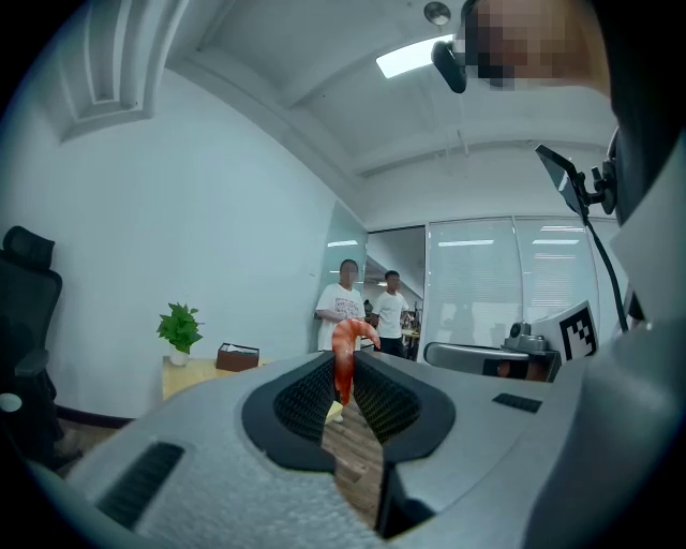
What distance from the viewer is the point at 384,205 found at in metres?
2.41

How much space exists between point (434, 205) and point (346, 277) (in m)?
1.59

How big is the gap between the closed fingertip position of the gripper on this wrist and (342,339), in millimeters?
9

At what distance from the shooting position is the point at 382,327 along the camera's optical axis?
204.3cm

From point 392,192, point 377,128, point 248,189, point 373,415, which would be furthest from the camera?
point 392,192

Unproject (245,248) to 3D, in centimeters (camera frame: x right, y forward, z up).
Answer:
(-72.3, 110.0, 18.0)

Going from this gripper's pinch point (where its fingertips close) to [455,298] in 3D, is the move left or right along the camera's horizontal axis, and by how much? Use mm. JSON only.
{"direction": "right", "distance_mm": 1267}

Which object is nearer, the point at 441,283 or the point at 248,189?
the point at 248,189

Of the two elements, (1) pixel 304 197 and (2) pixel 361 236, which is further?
(2) pixel 361 236

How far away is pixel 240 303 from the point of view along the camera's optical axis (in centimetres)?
106.4

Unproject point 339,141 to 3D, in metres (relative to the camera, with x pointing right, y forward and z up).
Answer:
(-0.049, 2.070, 2.009)

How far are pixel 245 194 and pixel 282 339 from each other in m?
1.25

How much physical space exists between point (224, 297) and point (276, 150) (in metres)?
1.36

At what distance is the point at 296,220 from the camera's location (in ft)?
4.84

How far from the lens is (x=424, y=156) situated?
2053 mm

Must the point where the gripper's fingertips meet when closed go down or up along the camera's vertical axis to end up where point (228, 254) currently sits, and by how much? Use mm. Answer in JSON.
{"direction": "up", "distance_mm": 177}

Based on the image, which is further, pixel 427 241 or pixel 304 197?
pixel 427 241

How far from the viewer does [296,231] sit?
4.858 ft

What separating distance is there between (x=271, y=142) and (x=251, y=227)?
0.87m

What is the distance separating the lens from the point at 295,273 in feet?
4.84

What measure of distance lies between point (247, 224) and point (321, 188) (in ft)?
3.29

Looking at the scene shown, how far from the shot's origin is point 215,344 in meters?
0.89

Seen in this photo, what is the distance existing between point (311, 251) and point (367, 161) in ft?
5.92

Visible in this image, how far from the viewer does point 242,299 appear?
1080mm

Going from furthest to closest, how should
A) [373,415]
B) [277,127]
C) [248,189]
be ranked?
[277,127] → [248,189] → [373,415]

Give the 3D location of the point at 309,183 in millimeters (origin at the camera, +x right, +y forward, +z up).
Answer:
(-357, 1592, 950)

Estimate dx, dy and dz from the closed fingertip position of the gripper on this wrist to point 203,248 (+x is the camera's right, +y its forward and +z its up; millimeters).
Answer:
(-914, 744, 209)
